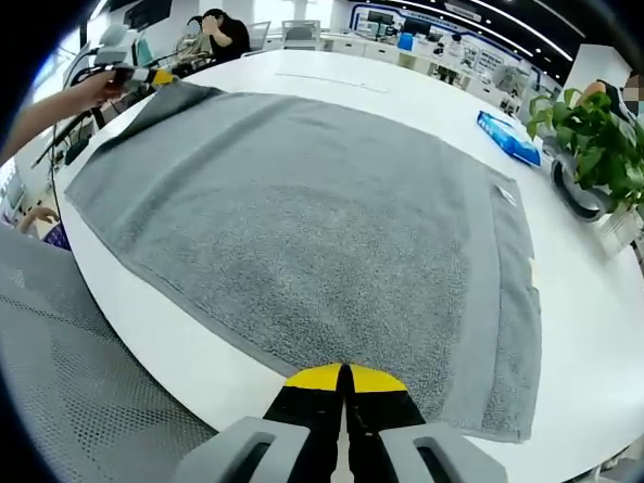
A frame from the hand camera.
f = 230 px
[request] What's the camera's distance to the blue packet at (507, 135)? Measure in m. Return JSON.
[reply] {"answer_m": 0.320}
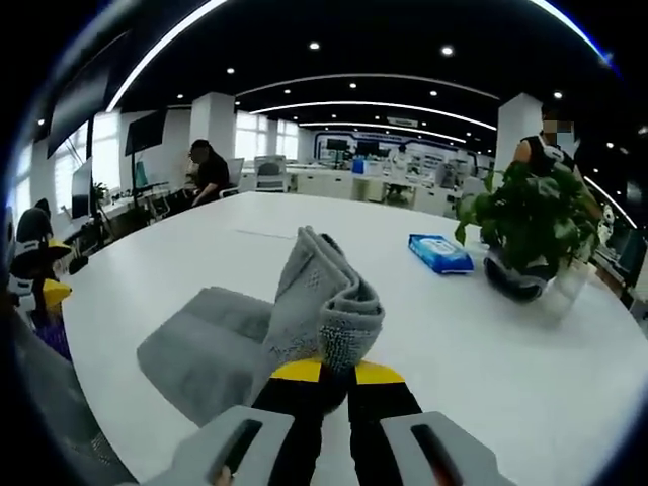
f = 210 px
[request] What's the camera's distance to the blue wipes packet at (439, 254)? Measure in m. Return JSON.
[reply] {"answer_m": 0.434}
